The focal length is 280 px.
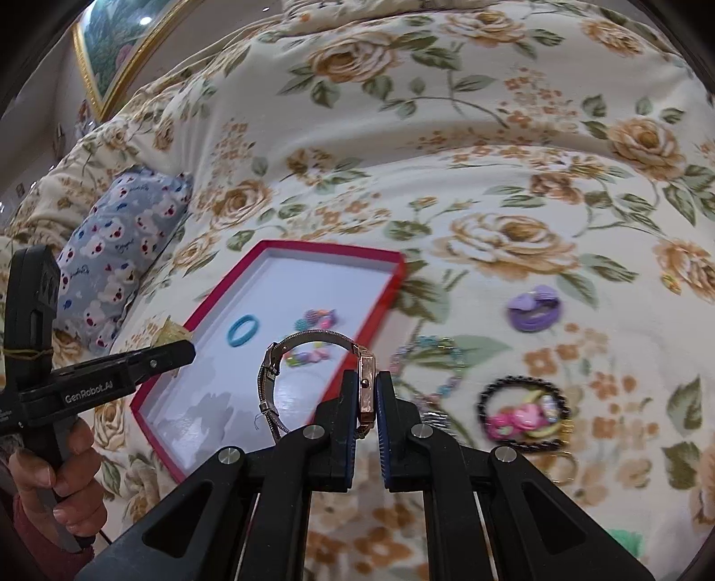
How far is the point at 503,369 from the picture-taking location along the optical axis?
18.3cm

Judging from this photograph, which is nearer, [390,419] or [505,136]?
[390,419]

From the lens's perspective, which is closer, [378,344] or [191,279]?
[378,344]

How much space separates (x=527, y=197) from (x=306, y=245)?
30.1 cm

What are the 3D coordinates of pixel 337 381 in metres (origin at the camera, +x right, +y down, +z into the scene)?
(-0.019, 0.054, 0.193)

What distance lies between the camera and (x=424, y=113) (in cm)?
38.4

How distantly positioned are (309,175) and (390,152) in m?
0.17

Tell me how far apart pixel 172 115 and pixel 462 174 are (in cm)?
80.5

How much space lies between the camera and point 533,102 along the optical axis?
0.30m

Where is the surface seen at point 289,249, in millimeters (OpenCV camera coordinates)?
(-96, -75, 347)

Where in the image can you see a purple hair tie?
[534, 309]

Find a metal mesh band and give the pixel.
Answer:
[313, 380]

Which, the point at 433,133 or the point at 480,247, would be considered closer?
the point at 480,247

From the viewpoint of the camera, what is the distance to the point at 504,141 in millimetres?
367

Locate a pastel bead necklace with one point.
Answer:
[429, 358]

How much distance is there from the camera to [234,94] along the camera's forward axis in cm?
42.8

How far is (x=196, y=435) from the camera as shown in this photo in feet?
0.69

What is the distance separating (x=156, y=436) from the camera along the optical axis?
8.14 inches

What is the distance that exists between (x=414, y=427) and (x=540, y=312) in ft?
0.57

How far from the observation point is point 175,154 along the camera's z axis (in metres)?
0.58
